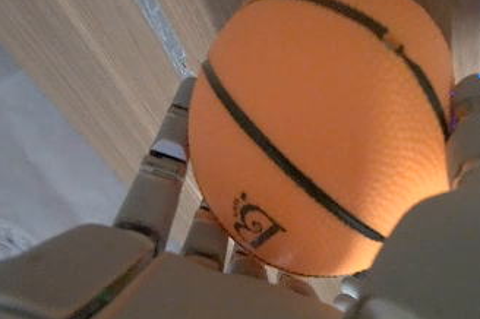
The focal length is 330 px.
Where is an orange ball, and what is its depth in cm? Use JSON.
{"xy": [319, 109], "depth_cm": 9.4}
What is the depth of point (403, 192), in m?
0.098
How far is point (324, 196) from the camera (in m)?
0.098
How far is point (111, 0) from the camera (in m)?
0.226
